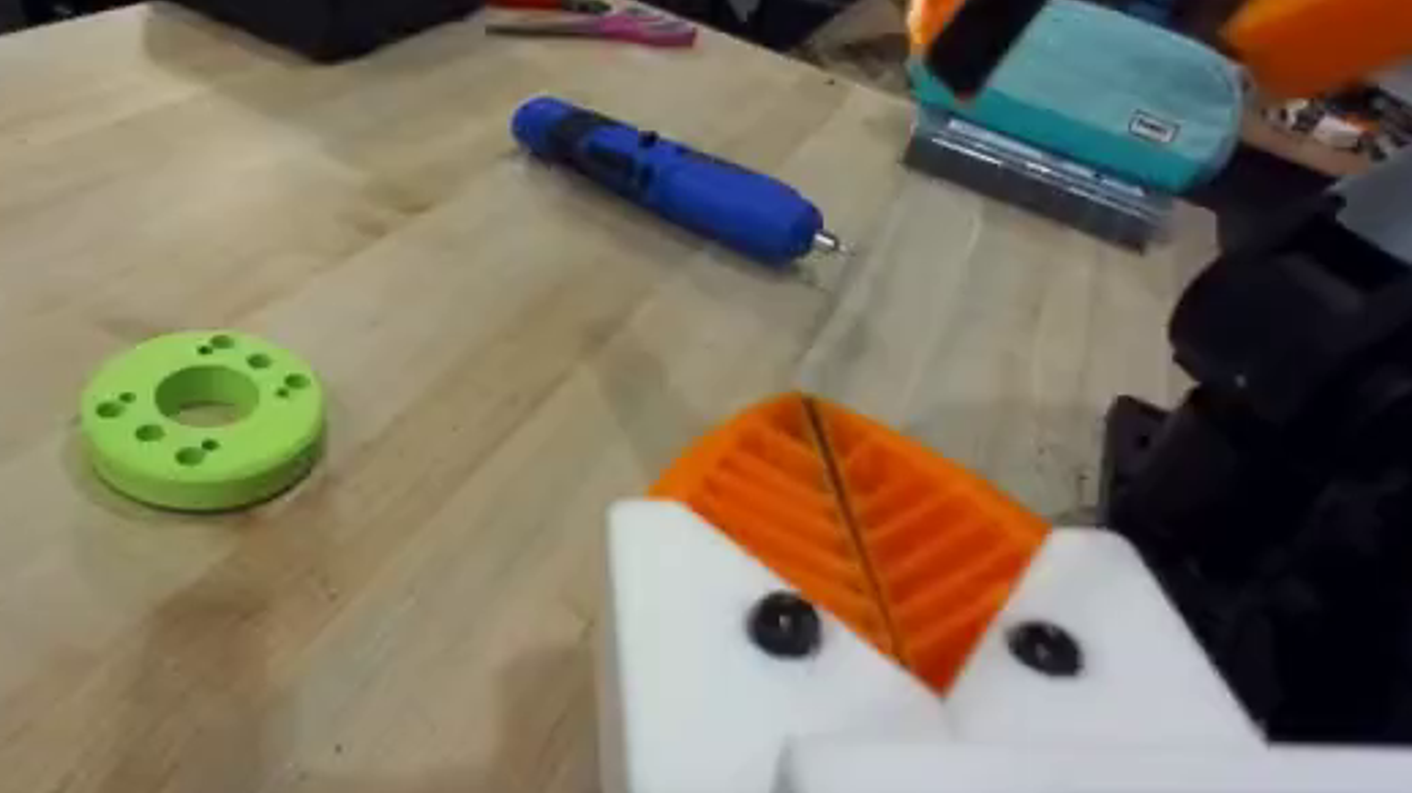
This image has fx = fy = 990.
How long is the blue screwdriver at pixel (x=671, y=173) in actual size? I need it in centimeters. Digits only.
21.8

which one closer to camera, the teal case at pixel (x=1118, y=94) or the blue screwdriver at pixel (x=671, y=173)?
blue screwdriver

Give me the width of the blue screwdriver at pixel (x=671, y=173), please. I need it in centimeters. Digits only.
4.6

